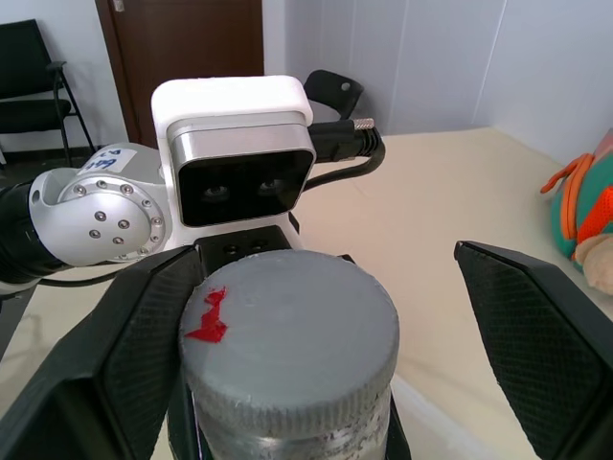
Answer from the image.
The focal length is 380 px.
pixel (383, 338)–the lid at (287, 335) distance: 0.8 inches.
